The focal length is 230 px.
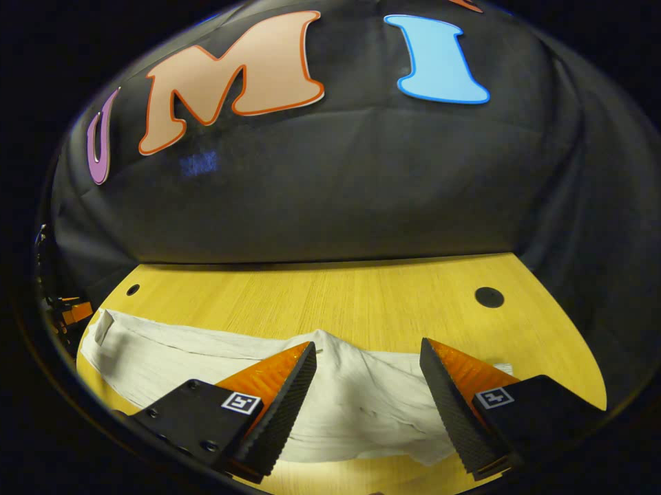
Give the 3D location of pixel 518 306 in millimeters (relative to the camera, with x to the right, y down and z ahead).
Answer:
(309, 112, 258)

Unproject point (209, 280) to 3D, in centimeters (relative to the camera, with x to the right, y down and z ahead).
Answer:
(-29.1, 8.3, 46.7)

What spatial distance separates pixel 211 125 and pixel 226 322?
15.21 inches

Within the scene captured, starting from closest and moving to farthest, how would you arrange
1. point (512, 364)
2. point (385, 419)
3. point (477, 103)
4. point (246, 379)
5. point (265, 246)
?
point (246, 379) → point (385, 419) → point (512, 364) → point (477, 103) → point (265, 246)

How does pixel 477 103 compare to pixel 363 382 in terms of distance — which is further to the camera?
pixel 477 103

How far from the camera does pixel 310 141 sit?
1.022 ft

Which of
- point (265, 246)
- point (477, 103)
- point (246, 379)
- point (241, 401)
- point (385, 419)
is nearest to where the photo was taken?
point (241, 401)

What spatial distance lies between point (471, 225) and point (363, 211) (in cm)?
21.1

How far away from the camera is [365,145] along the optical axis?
308 millimetres

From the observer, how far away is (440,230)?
14.68 inches

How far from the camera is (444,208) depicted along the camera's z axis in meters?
0.346

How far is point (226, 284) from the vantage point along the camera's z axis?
1.467 ft

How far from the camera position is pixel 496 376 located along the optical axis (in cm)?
6.9

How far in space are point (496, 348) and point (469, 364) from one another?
0.670 feet

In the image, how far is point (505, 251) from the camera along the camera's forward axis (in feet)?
1.287

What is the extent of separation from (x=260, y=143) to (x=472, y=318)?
1.504 ft

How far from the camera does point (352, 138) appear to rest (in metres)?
0.304

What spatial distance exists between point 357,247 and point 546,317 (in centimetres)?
38.1

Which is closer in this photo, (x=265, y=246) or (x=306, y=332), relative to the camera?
(x=306, y=332)

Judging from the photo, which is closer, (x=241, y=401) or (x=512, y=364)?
(x=241, y=401)

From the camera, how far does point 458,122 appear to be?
26.4 centimetres

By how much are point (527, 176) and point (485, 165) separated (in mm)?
113

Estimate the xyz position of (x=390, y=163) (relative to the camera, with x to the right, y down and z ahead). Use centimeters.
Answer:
(9.0, -15.2, 31.8)
